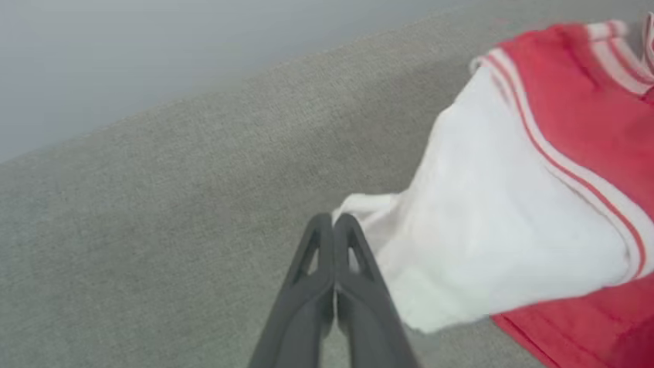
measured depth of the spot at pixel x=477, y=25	11.8 in
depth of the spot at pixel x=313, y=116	10.4 in
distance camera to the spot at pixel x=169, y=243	9.3 in
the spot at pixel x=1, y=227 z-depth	9.5 in
